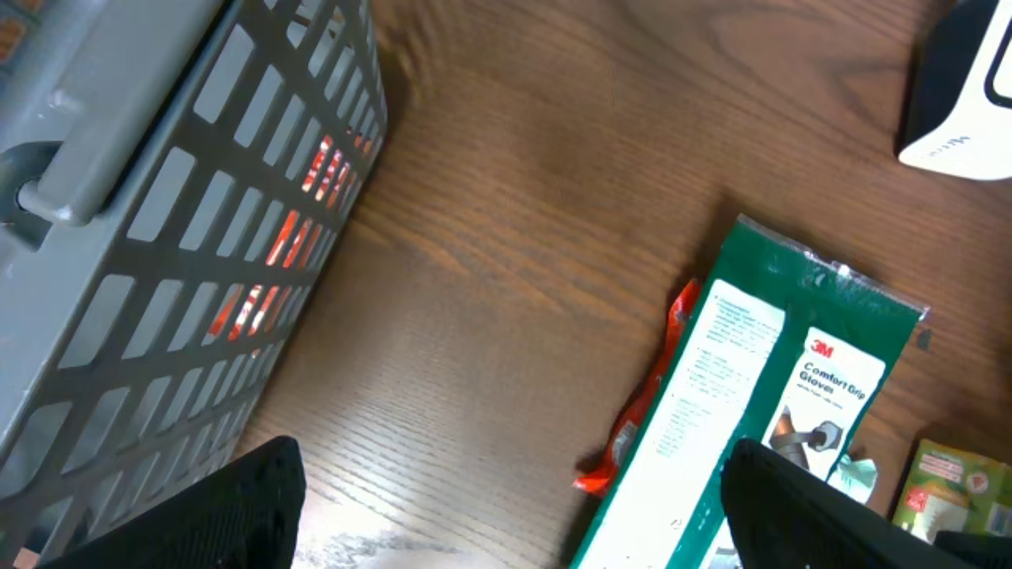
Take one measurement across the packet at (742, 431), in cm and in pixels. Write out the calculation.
True size ≈ 12.3 cm
Edge pixels: (661, 392), (829, 473)
Apparent size = √((829 - 661)² + (473 - 392)²) = 187 px
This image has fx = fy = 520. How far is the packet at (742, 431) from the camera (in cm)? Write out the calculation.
Distance from the camera = focal length · true size / apparent size = 520 · 12.3 / 187 = 34.2 cm
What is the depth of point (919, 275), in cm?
38.6
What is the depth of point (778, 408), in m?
0.327
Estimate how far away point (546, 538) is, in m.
0.363
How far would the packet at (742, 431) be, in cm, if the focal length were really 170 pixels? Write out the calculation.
Distance from the camera = focal length · true size / apparent size = 170 · 12.3 / 187 = 11.2 cm
